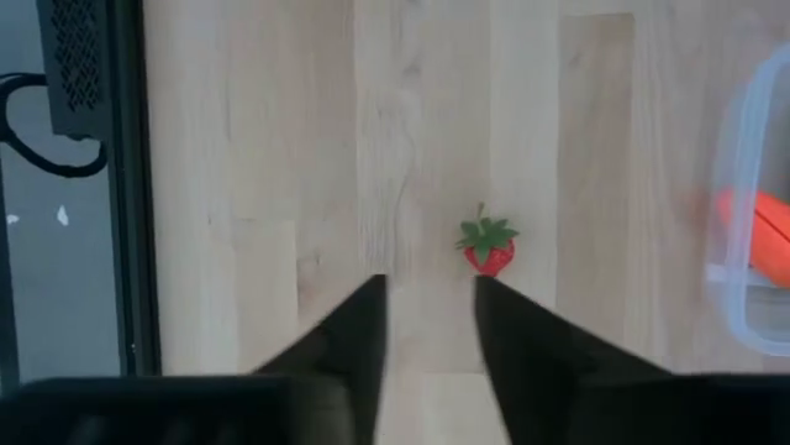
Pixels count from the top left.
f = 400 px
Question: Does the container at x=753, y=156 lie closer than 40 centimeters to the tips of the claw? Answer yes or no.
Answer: Yes

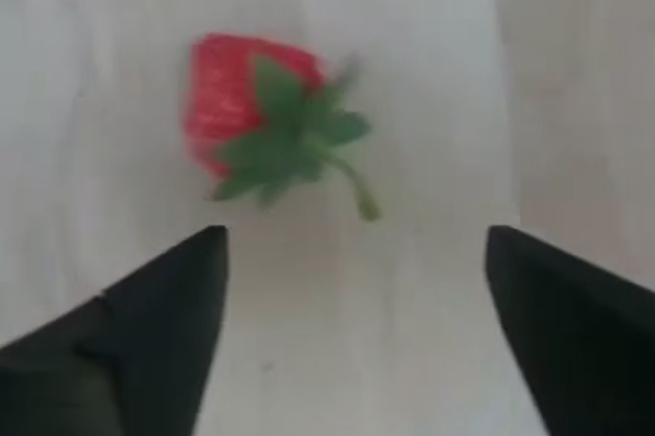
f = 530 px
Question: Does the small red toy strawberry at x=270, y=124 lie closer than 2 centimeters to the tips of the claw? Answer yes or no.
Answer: No

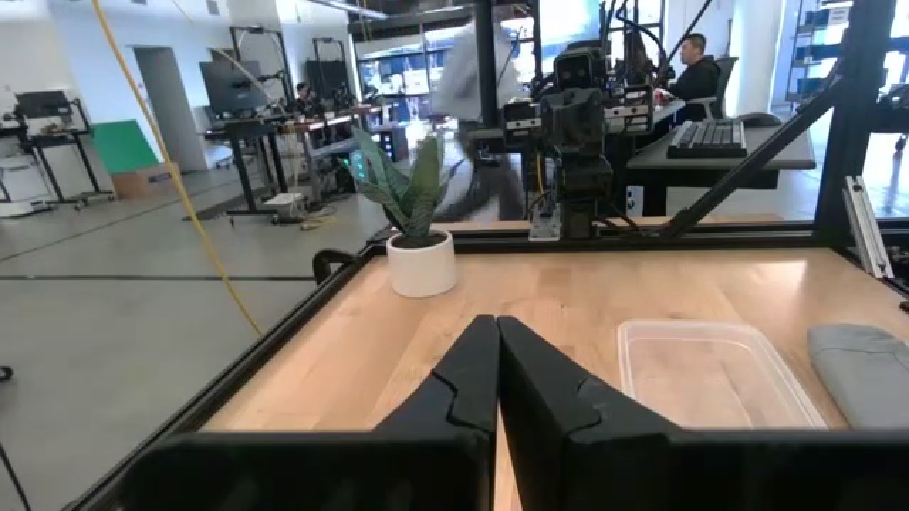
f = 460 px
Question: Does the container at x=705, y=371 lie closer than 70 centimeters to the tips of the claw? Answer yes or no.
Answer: Yes

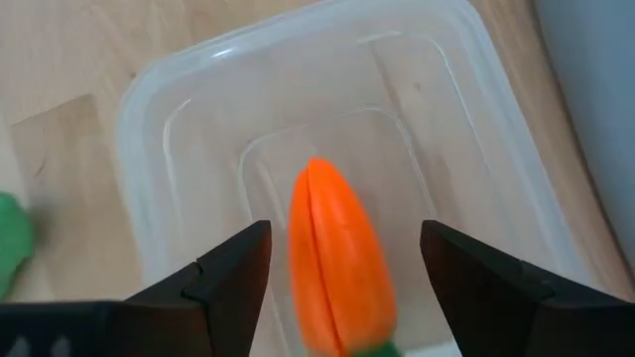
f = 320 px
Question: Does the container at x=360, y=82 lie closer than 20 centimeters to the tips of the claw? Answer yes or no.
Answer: Yes

